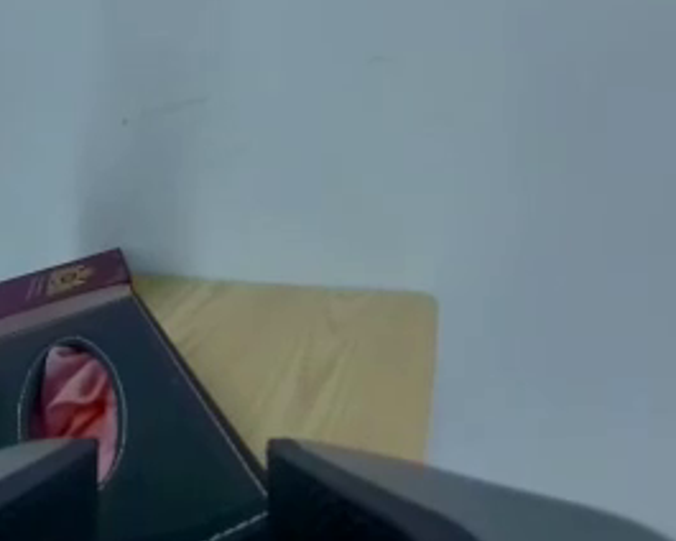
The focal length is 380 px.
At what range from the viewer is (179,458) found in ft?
0.401

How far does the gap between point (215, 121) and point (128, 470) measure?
39.8 centimetres

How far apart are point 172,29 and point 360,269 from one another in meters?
0.360

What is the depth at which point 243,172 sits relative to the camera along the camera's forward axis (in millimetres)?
433

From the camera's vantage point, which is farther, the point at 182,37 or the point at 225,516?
the point at 182,37

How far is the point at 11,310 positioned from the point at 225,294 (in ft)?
0.866

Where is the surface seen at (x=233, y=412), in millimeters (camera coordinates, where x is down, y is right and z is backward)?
(108, -73, -277)

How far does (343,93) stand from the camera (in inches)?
15.02

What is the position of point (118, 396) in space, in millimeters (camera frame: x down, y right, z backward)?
(60, -95, -150)

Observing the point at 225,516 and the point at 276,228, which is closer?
the point at 225,516

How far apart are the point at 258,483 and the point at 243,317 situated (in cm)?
29.9

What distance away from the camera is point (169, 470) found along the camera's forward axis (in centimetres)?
11.7

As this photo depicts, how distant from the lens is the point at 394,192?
16.04 inches

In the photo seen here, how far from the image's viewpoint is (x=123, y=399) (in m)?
0.149

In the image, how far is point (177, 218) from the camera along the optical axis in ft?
1.545

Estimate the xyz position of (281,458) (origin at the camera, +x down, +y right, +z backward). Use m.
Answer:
(0.053, -0.013, -0.105)

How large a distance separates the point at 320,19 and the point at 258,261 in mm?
279

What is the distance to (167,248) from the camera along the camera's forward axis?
0.490 m

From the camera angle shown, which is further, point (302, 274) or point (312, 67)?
point (302, 274)

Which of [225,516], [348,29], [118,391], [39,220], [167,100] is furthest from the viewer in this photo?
[39,220]

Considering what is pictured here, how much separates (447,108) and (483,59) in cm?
5.5

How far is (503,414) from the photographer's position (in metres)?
0.458

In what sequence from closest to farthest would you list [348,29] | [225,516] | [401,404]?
[225,516] < [401,404] < [348,29]
